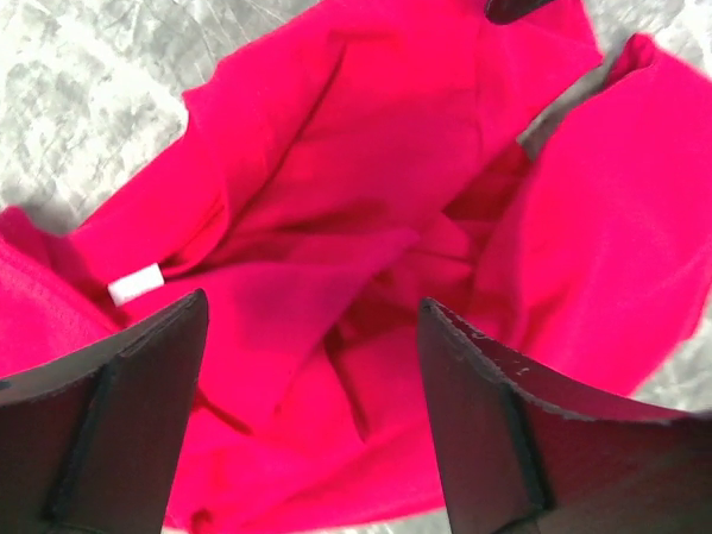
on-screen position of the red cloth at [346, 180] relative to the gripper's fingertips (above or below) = above
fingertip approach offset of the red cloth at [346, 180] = 7 cm
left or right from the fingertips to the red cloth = right
